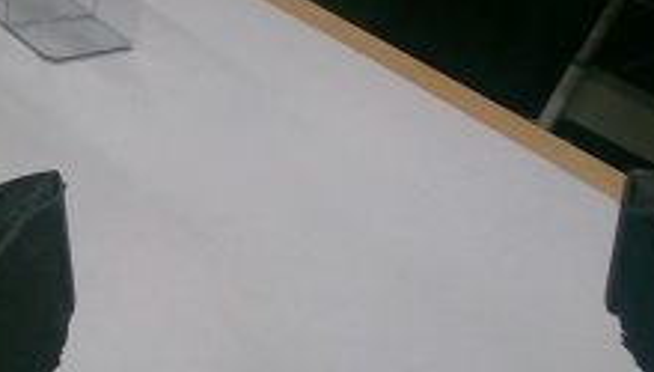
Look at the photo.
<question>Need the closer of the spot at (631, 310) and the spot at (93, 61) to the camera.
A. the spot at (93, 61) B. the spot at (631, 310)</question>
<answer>B</answer>
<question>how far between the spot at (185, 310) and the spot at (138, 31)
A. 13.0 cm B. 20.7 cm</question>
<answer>B</answer>
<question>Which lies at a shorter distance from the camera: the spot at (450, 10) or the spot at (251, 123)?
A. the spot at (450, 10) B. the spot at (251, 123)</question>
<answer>B</answer>
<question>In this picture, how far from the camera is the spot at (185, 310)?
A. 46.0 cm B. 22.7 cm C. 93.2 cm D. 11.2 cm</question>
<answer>B</answer>
